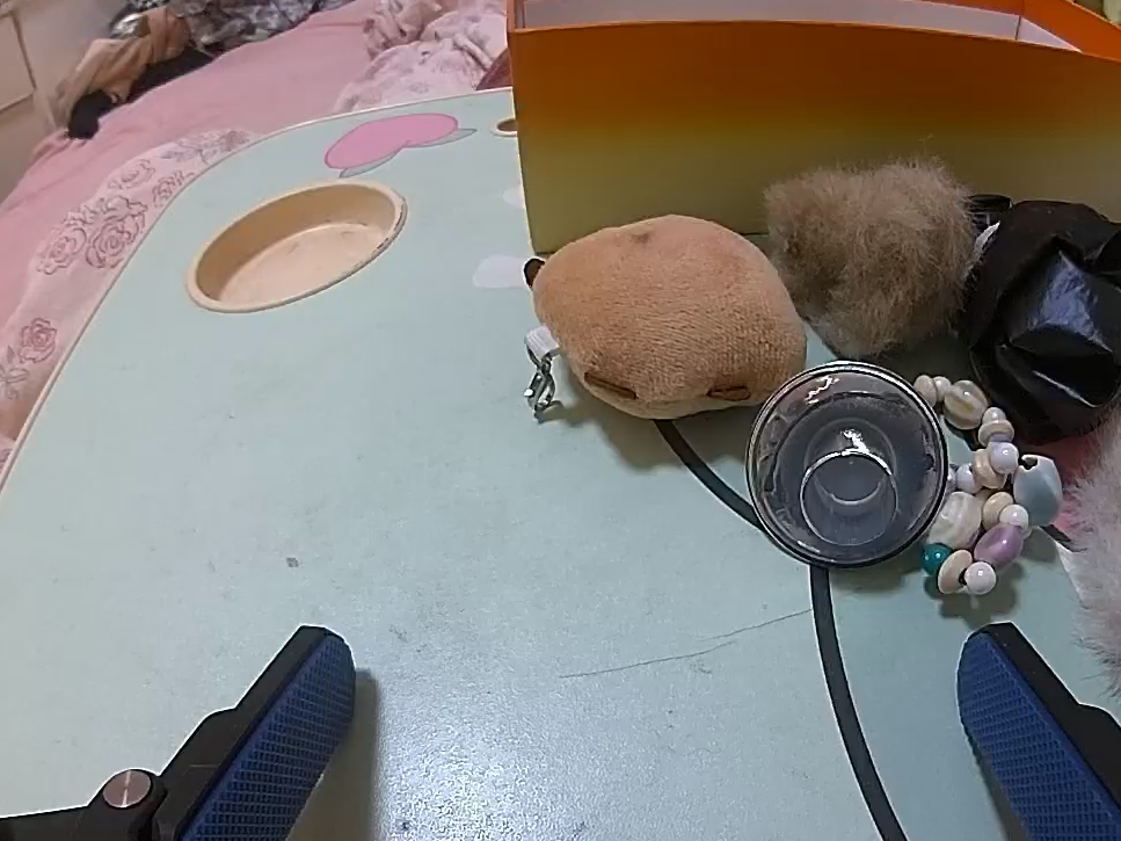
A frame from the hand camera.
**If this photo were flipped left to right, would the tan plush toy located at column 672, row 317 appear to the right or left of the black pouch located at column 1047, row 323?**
Right.

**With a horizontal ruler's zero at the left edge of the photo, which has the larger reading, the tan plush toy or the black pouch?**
The black pouch.

